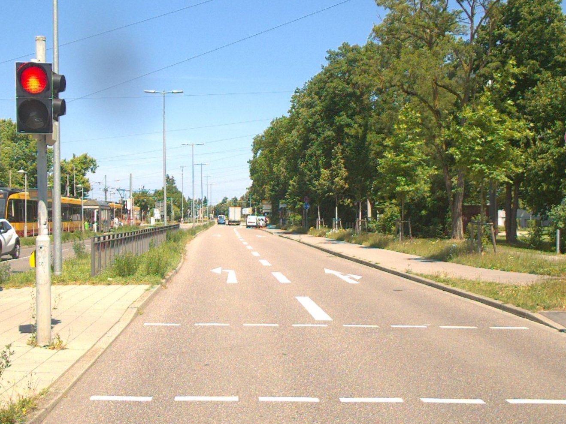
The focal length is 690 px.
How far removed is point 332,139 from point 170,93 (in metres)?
21.3

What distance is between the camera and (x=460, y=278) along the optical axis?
15893 millimetres

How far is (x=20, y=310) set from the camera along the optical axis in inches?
406

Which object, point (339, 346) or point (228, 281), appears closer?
point (339, 346)

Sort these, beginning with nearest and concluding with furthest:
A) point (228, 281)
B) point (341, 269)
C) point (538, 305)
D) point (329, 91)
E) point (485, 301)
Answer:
point (538, 305), point (485, 301), point (228, 281), point (341, 269), point (329, 91)

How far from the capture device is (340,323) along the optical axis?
9993mm

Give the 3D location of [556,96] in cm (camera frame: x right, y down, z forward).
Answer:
(1335, -540, 3478)

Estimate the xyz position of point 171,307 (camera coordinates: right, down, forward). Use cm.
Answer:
(-188, 153, 1160)

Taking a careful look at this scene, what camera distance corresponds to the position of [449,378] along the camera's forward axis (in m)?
6.73

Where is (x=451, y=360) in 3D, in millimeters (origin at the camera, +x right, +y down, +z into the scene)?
(1811, 1527, 7580)

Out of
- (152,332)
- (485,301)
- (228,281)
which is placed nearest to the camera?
(152,332)

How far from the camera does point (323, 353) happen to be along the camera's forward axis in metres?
7.79

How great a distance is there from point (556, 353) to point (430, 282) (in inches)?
314

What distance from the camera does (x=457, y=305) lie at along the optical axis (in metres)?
12.4

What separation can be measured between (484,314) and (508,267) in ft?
26.9

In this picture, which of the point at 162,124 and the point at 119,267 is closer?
the point at 119,267

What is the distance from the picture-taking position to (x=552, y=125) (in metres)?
33.1

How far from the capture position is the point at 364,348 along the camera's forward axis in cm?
811

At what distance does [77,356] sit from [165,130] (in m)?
35.1

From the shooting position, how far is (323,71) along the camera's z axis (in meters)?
63.6

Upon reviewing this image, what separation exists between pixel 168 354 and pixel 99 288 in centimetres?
632

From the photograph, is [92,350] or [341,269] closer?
[92,350]

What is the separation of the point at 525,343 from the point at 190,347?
4128 millimetres
